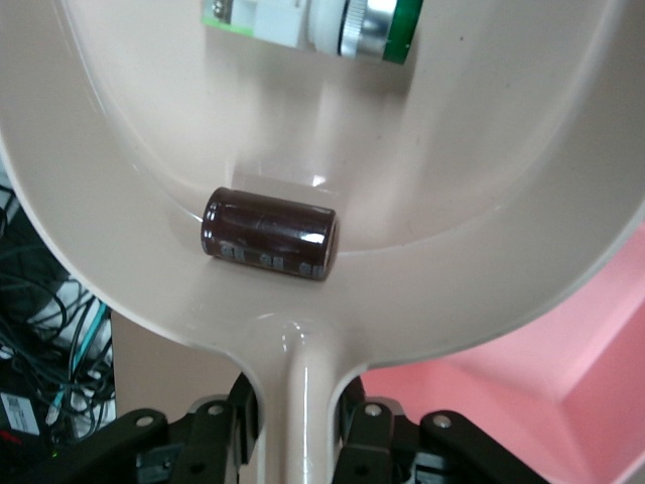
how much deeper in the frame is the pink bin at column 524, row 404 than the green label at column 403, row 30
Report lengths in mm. 279
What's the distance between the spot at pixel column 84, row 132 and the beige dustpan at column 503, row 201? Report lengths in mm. 180
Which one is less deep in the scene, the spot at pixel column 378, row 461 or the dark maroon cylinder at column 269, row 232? spot at pixel column 378, row 461
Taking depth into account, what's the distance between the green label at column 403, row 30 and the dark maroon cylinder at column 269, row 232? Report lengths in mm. 93
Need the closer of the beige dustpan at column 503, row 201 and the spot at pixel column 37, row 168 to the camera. spot at pixel column 37, row 168
